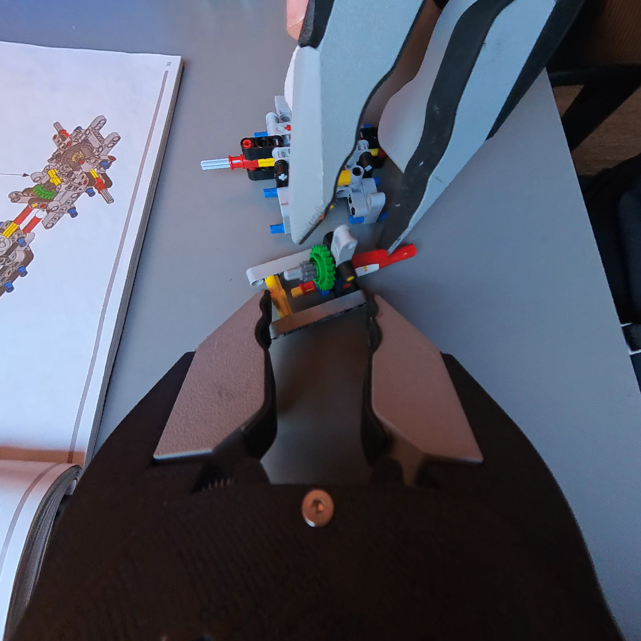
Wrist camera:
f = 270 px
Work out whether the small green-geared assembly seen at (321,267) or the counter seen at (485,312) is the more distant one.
counter

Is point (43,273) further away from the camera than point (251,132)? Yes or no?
No.

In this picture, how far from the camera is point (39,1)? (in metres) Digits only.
0.197

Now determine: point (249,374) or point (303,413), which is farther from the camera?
point (303,413)

